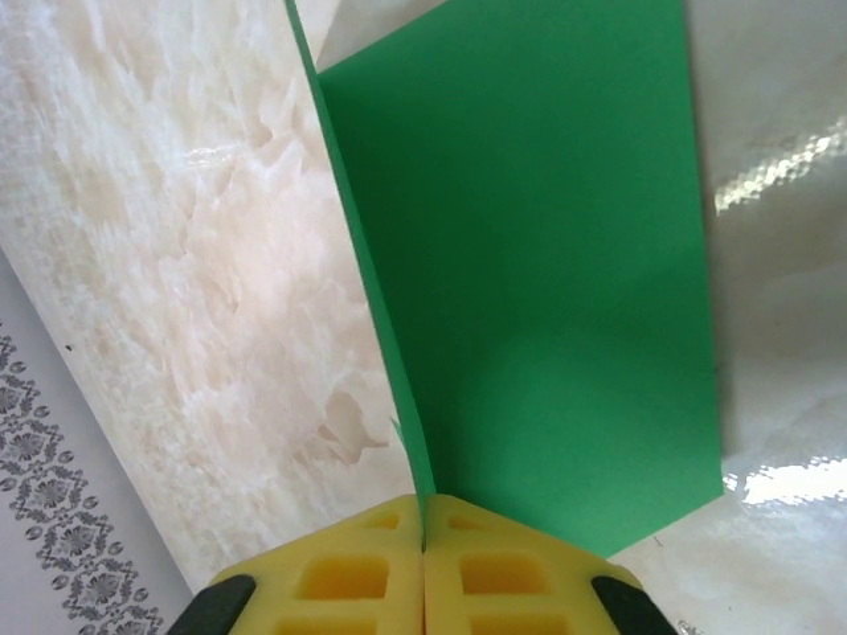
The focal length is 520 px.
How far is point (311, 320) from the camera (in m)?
0.191
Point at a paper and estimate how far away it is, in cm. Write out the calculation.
Position in the image: (530, 265)
Edges: (383, 291), (705, 262)
Span in the image = sqrt((705 - 383)**2 + (291 - 262)**2) = 323 px
Real span ~ 7.3 cm
Depth = focal length * real span / span in the image = 520 * 7.3 / 323 = 11.8 cm
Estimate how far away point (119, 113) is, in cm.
24.1
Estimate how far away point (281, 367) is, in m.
0.220
